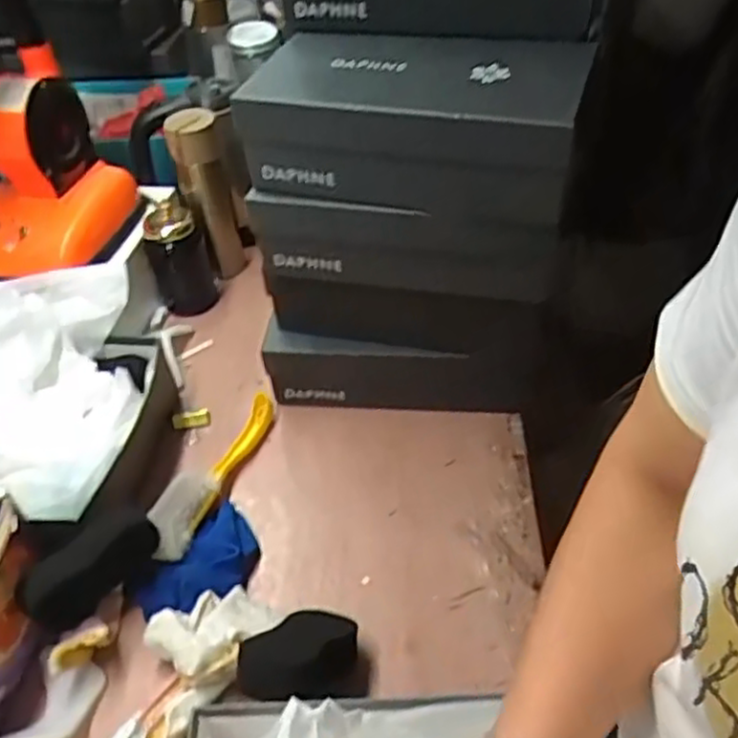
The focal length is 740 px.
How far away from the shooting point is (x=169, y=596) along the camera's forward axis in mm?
679

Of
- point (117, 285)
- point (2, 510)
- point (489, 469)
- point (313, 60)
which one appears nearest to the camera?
point (2, 510)

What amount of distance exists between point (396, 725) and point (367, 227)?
1.411 feet

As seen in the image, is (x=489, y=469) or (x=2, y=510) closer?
(x=2, y=510)

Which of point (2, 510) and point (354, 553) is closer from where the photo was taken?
point (2, 510)

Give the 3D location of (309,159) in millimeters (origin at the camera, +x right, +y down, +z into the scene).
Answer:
(-54, -190, 664)

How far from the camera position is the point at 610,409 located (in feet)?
4.173

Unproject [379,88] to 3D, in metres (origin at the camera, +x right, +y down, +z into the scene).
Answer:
(0.010, -0.247, 0.647)

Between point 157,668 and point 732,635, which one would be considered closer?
point 732,635

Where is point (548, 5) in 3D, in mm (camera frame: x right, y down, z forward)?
(160, -325, 657)

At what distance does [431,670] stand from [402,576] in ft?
0.307

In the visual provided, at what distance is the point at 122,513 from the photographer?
0.692 metres

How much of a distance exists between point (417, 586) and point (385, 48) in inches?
19.98

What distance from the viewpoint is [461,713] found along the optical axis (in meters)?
0.547

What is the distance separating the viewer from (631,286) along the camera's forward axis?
1204mm

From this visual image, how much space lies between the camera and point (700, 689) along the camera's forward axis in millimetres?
307

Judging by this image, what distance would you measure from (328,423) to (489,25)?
1.476 feet

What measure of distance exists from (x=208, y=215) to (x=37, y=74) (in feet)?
0.855

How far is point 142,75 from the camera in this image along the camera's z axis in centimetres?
122.2

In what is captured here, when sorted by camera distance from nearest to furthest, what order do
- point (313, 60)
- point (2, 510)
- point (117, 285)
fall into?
point (2, 510), point (313, 60), point (117, 285)

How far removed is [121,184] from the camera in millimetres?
995

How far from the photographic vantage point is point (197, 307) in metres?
1.069

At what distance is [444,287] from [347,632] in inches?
13.18
